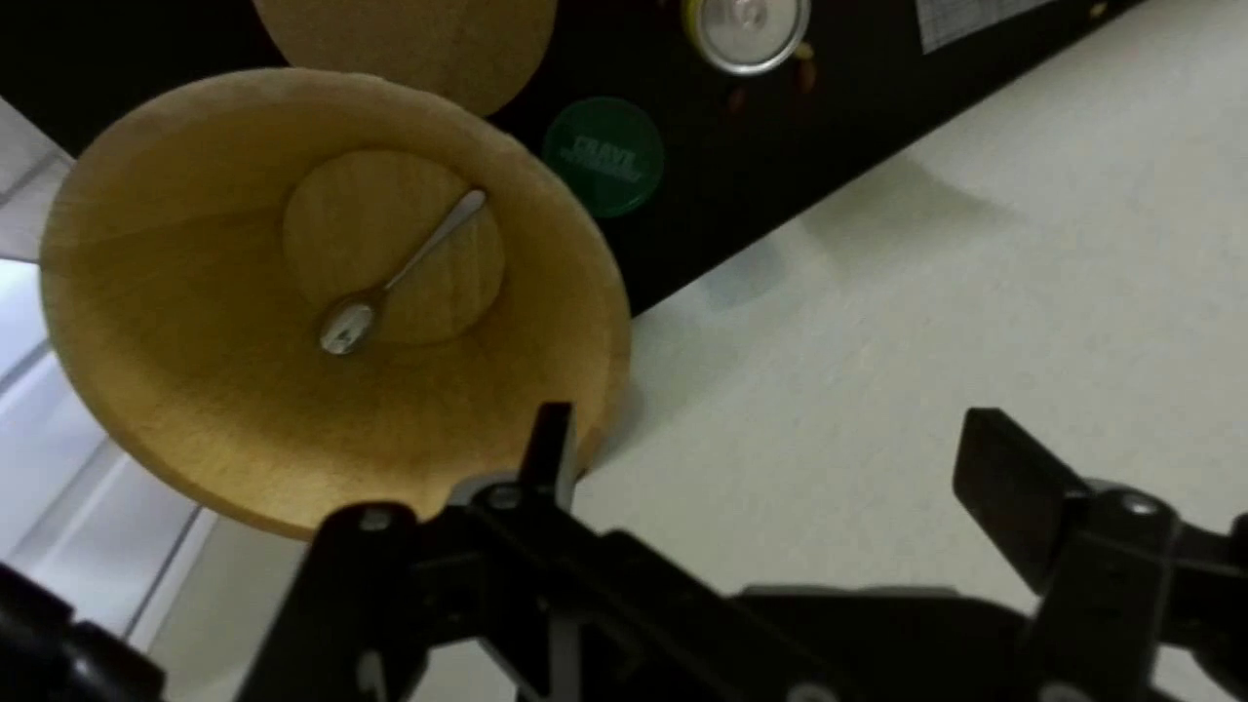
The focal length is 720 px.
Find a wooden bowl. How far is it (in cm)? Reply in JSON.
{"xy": [257, 193], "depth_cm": 46.3}
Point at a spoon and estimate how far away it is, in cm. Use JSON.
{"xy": [353, 313], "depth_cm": 53.2}
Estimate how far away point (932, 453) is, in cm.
35.2
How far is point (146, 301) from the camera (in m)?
0.418
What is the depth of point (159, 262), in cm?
41.8
